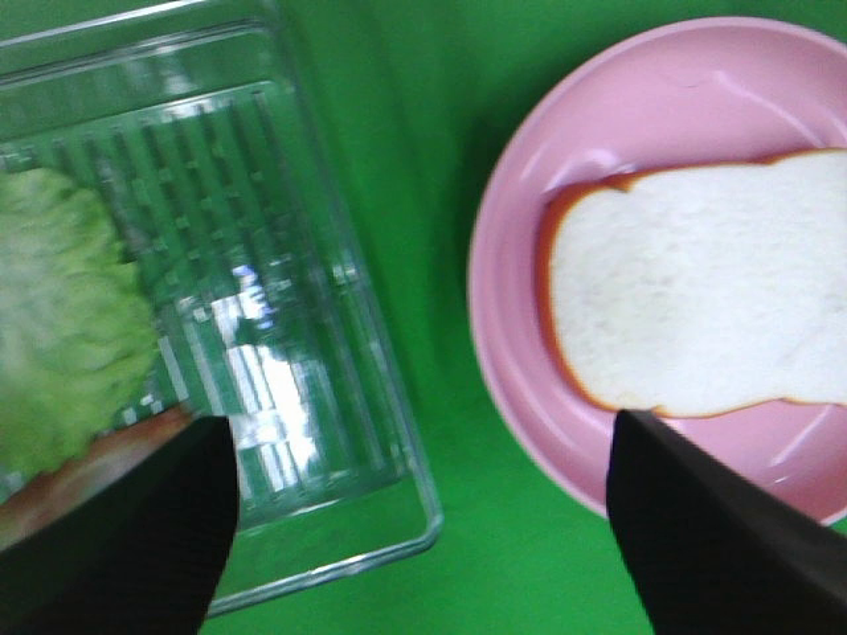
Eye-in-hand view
- Please report the distance between the fingertips and the lettuce.
- 7.0 in
- Project the fingertip-to-bread at 692,283 vector onto the approach axis: how long is it?
- 5.4 in
- Along the approach axis only, how far from the fingertips to the plate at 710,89?
- 7.0 in
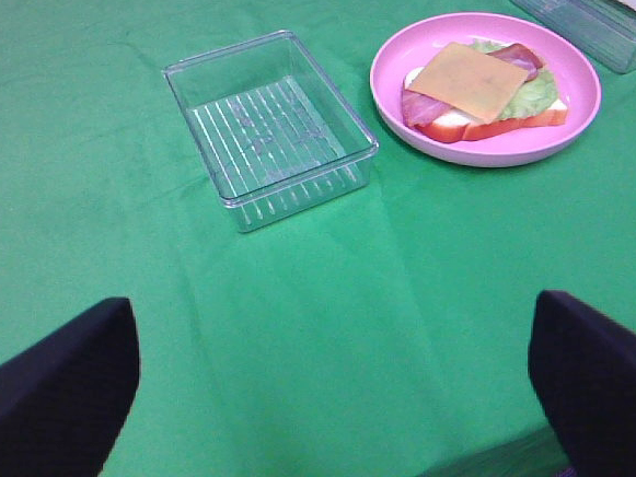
- Please report the distance between the fingertips and the sandwich at 482,89.
- 16.7 in
